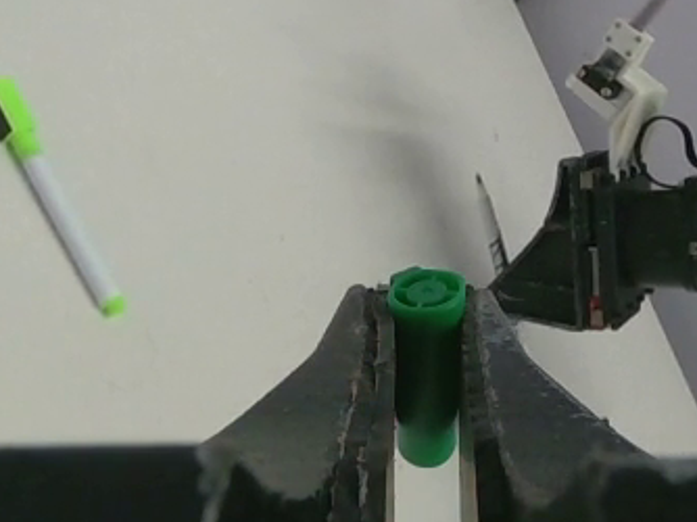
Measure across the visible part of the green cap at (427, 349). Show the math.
Real span ≈ 3.5 cm
Opposite edges: (427, 270), (427, 466)
Span in the image = 466 - 270 = 196 px
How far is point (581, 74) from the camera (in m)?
0.460
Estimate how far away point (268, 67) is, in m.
0.489
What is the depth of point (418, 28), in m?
0.663
